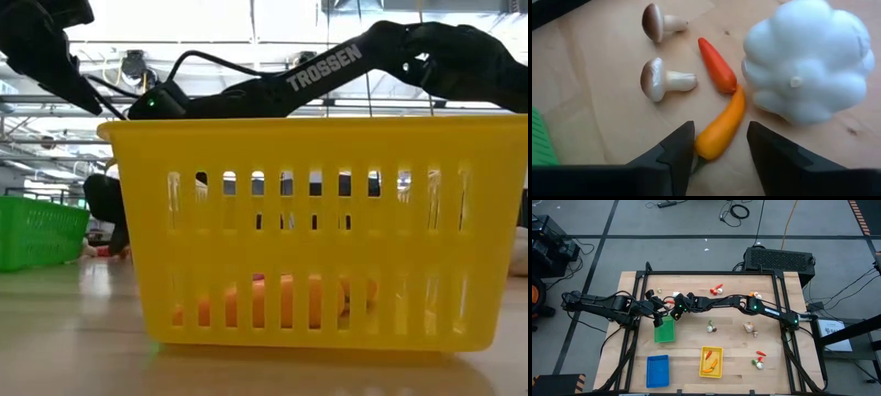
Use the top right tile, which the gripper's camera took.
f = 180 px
### Could you tell me the side and height adjustment to line the gripper up with the orange pepper seen at (722, 126)?
Left: 0.3 centimetres, up: 1.3 centimetres.

